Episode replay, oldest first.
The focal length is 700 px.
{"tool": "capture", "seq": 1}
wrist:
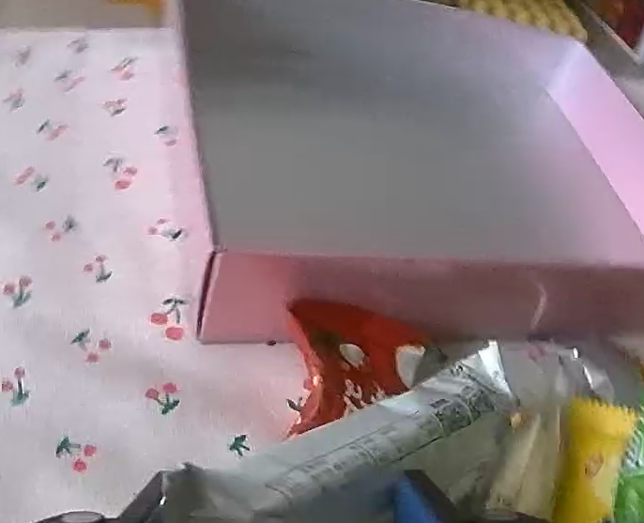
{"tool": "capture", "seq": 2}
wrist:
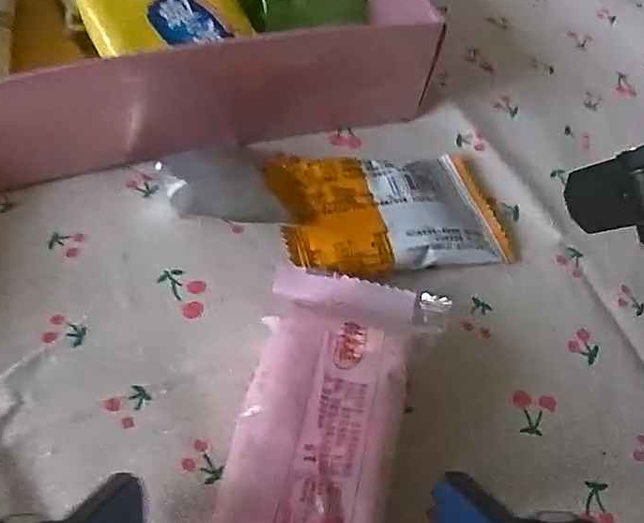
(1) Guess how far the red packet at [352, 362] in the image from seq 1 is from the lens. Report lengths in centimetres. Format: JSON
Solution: {"answer_cm": 22}
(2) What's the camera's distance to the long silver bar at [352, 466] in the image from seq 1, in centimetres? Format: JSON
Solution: {"answer_cm": 15}
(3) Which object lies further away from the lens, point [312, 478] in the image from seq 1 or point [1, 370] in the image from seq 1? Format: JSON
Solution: {"answer": "point [1, 370] in the image from seq 1"}
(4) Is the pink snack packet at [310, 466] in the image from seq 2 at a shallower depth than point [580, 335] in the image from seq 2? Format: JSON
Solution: {"answer": true}
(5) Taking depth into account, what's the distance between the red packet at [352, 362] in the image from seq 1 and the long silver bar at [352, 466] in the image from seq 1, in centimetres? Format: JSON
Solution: {"answer_cm": 7}
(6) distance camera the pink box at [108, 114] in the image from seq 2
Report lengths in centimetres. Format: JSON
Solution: {"answer_cm": 21}
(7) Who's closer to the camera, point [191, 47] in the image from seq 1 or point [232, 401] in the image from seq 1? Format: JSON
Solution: {"answer": "point [232, 401] in the image from seq 1"}
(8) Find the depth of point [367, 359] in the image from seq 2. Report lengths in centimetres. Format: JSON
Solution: {"answer_cm": 16}
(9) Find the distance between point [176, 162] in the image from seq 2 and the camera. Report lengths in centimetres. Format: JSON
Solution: {"answer_cm": 21}
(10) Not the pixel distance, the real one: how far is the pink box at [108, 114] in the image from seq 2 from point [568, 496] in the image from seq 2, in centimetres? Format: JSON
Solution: {"answer_cm": 18}
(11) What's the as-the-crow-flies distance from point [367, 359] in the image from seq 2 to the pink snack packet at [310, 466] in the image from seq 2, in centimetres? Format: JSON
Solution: {"answer_cm": 3}
